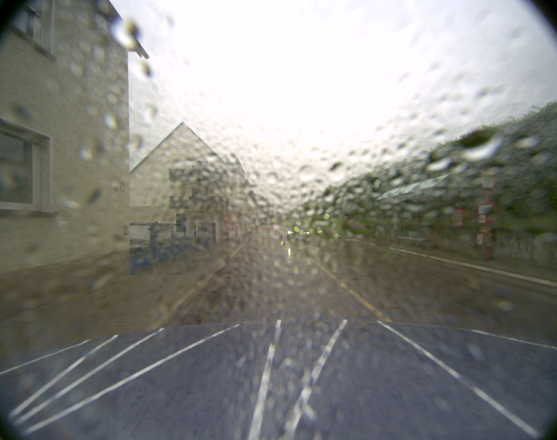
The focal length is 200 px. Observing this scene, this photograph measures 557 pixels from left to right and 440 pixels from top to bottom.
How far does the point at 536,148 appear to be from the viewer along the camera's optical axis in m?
6.79

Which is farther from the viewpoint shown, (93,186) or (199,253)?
(199,253)

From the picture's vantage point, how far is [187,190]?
21.5 m

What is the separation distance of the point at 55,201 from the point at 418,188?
453 inches

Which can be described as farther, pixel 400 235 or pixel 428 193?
pixel 400 235

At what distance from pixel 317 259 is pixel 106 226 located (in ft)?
23.5

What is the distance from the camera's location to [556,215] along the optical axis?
6.72 meters

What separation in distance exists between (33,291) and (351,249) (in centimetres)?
1166

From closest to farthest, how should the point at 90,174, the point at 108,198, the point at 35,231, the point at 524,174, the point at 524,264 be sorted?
1. the point at 35,231
2. the point at 90,174
3. the point at 108,198
4. the point at 524,264
5. the point at 524,174

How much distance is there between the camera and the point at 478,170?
341 inches

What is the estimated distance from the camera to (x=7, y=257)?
116 inches

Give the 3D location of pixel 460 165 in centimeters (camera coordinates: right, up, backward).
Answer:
(868, 272, -938)

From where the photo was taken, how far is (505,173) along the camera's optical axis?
785 cm

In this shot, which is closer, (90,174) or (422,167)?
(90,174)

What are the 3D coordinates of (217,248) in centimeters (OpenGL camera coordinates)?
(-383, -165, -1214)

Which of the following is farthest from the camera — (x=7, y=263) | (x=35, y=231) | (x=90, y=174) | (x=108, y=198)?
(x=108, y=198)

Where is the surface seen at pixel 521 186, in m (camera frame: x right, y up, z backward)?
(9.24, 1.36, -7.49)

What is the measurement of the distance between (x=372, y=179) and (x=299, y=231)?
25.5 ft

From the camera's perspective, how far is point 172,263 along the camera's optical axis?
8152mm

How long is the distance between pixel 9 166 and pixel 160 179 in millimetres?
20071

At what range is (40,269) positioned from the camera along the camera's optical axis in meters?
3.37

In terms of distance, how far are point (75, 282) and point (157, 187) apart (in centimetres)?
2021

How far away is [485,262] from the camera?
676cm
